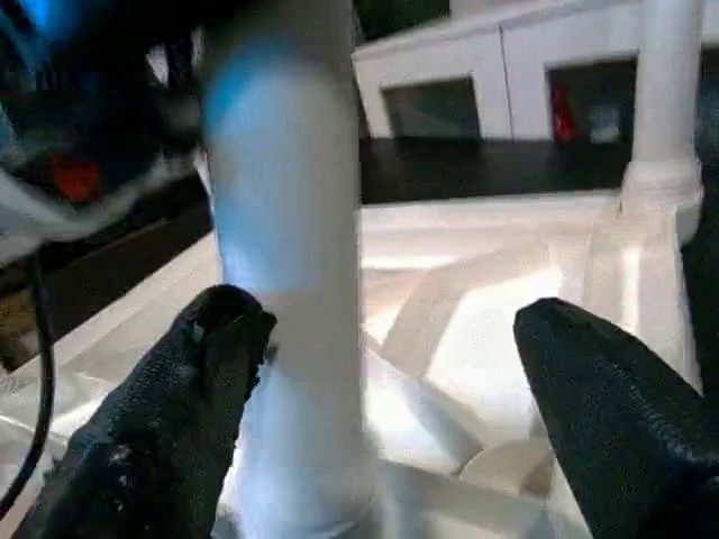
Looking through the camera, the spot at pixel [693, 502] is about 58 millimeters away.
